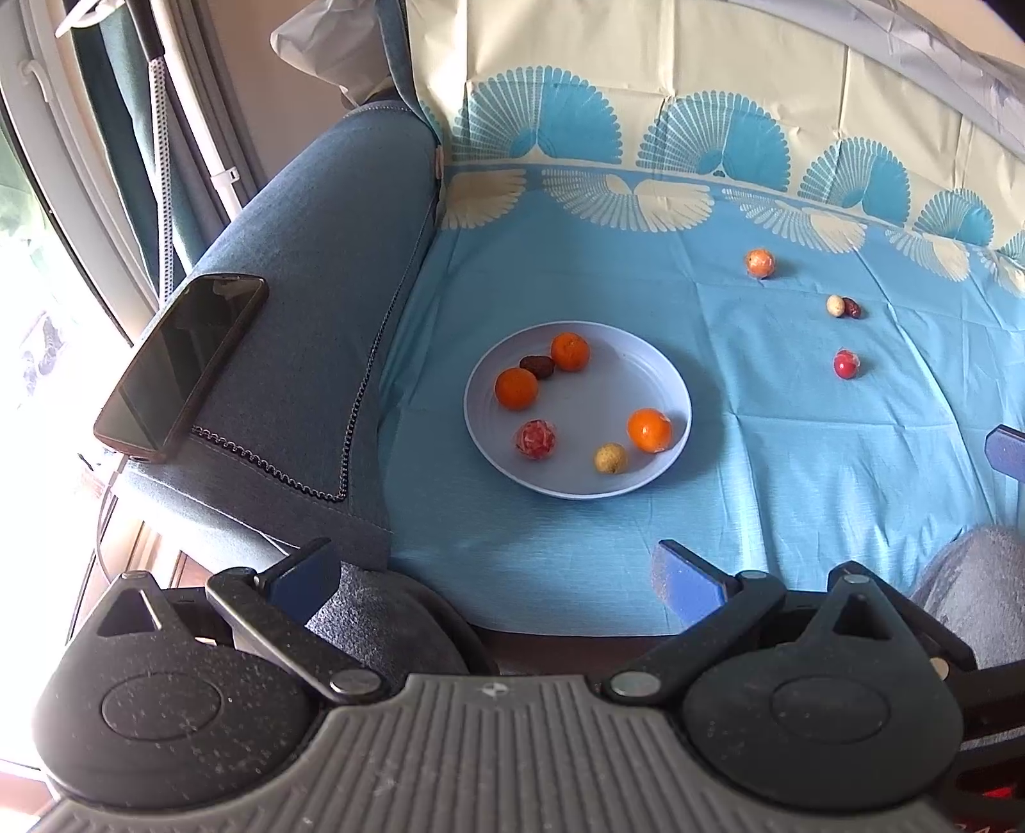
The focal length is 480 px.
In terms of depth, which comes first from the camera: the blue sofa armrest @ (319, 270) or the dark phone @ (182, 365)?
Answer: The dark phone
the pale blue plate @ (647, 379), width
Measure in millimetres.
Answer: 200 millimetres
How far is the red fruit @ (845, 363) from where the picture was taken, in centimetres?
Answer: 42.0 centimetres
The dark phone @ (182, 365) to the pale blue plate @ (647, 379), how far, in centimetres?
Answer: 39.1 centimetres
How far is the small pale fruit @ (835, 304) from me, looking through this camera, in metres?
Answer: 0.479 metres
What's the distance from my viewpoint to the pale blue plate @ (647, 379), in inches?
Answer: 17.1 inches
